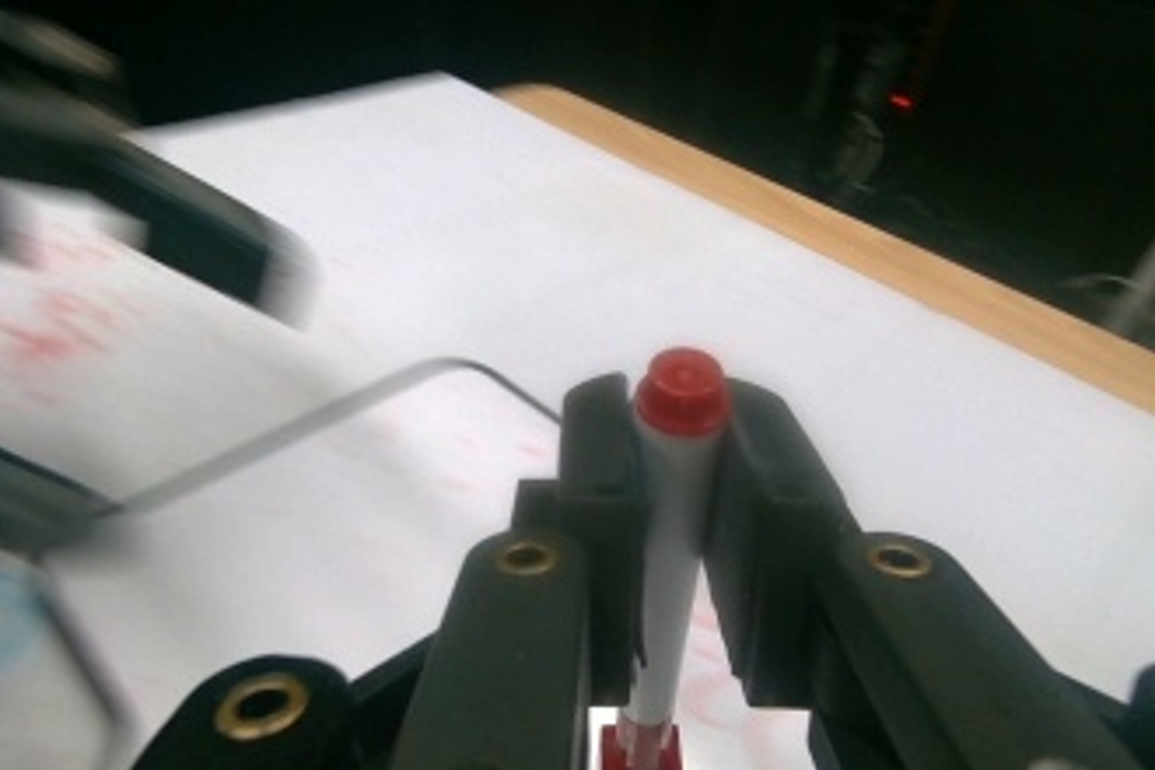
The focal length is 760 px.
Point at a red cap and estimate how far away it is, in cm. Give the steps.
Position in the image: (680, 393)
Endpoints: (638, 392), (726, 392)
Size in pixels = 726 − 638 = 88 px
Physical size ≈ 1.0 cm
Distance = focal length × physical size / size in pixels = 760 × 1.0 / 88 = 8.6 cm
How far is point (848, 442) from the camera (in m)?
0.292
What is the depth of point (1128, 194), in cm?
140.6
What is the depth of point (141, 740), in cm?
17.8
